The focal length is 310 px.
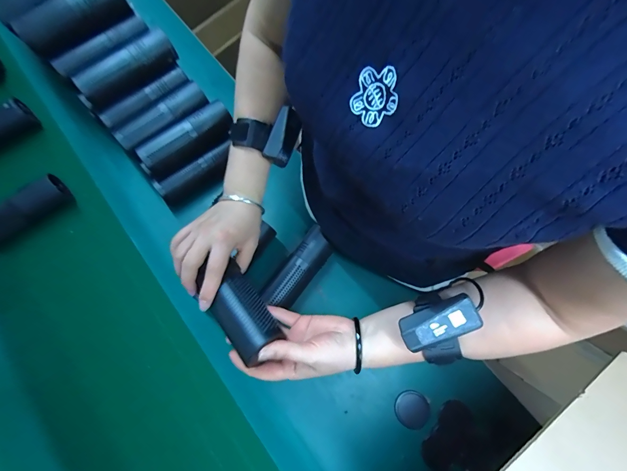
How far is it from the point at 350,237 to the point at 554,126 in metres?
0.284

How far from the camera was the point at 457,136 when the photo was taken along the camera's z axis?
17.2cm

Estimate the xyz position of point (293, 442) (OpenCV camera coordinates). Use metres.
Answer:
(-0.030, 0.319, 0.480)

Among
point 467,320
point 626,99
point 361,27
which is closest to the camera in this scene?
point 626,99

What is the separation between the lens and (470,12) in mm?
148

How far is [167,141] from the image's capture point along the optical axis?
514 mm

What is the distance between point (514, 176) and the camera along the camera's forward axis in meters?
0.164

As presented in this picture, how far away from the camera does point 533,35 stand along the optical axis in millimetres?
136

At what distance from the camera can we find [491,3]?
0.462 ft

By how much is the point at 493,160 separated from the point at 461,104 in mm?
34

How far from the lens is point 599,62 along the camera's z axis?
127 mm

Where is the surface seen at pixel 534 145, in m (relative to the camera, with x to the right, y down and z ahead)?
(0.108, -0.044, 0.153)

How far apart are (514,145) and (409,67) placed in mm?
73

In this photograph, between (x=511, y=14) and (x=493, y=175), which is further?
(x=493, y=175)

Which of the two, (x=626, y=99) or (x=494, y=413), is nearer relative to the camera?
(x=626, y=99)

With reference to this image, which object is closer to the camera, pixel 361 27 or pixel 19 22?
pixel 361 27

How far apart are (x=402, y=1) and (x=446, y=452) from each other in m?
0.559

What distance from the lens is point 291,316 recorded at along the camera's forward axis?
0.390m

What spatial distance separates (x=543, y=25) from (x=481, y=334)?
0.247m

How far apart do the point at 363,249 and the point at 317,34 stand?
0.268 metres

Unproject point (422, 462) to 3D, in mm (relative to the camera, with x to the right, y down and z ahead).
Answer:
(162, 337, 462)

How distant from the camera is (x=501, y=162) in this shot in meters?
0.164

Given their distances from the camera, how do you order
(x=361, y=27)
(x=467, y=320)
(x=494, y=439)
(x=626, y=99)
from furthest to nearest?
(x=494, y=439) > (x=467, y=320) > (x=361, y=27) > (x=626, y=99)
